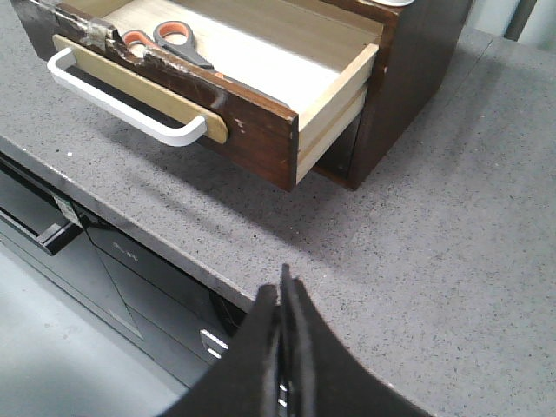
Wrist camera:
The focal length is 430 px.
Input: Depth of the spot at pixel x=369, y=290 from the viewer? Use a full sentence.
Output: The spot at pixel x=369, y=290 appears at a camera distance of 41.0 centimeters.
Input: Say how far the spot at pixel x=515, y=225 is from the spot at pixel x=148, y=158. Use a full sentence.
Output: As the crow flies, the spot at pixel x=515, y=225 to the spot at pixel x=148, y=158 is 42.0 centimeters.
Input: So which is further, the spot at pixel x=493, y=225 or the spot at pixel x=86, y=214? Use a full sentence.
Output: Out of the spot at pixel x=493, y=225 and the spot at pixel x=86, y=214, the one further from the camera is the spot at pixel x=86, y=214.
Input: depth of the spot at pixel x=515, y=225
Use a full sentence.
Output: The camera is separated from the spot at pixel x=515, y=225 by 46.5 centimeters.
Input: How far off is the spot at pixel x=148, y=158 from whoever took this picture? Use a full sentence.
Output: The depth of the spot at pixel x=148, y=158 is 51.4 centimeters.
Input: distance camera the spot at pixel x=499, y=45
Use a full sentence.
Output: The range from the camera to the spot at pixel x=499, y=45 is 69.7 centimeters.
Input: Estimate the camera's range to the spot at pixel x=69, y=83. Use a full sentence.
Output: The distance from the camera to the spot at pixel x=69, y=83 is 35.9 centimeters.
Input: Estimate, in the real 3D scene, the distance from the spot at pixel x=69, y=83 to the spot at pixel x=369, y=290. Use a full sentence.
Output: Going straight from the spot at pixel x=69, y=83 to the spot at pixel x=369, y=290 covers 32.4 centimeters.
